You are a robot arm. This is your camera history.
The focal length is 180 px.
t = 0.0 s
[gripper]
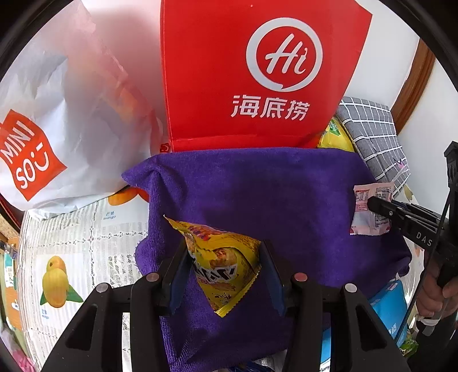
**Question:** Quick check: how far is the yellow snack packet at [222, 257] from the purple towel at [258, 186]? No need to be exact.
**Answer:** Approximately 5 inches.

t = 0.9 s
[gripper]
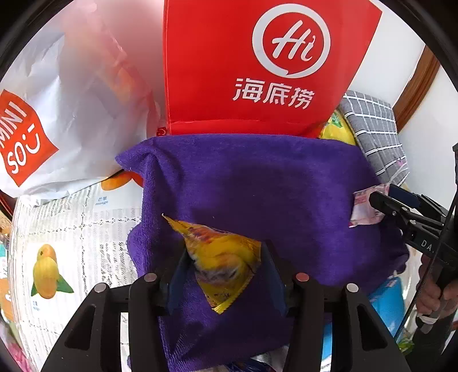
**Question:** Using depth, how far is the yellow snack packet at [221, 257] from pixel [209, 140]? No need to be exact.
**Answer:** Approximately 5 inches.

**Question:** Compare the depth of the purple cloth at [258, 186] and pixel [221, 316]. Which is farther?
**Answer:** The purple cloth at [258, 186].

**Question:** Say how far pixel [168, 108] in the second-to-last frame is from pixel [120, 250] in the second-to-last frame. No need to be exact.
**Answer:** Approximately 6 inches.

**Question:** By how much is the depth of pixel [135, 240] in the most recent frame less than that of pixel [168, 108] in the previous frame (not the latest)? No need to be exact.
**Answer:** 1 inch.

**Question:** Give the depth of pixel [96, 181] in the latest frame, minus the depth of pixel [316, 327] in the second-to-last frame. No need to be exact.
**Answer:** 5 inches.

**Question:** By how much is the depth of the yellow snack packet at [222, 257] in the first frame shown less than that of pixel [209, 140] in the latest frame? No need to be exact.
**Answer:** 4 inches.

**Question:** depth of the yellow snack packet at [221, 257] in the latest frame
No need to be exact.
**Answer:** Approximately 4 inches.

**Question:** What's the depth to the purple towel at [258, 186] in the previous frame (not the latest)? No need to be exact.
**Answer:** Approximately 8 inches.

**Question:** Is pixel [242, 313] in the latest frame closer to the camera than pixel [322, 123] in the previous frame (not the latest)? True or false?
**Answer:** True.

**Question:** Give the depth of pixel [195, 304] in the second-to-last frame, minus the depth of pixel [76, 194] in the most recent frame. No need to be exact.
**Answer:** -1 inch.

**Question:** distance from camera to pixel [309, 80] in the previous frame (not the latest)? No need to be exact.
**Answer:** Approximately 6 inches.

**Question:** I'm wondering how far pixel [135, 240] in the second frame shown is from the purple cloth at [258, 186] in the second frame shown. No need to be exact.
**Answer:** Approximately 5 inches.

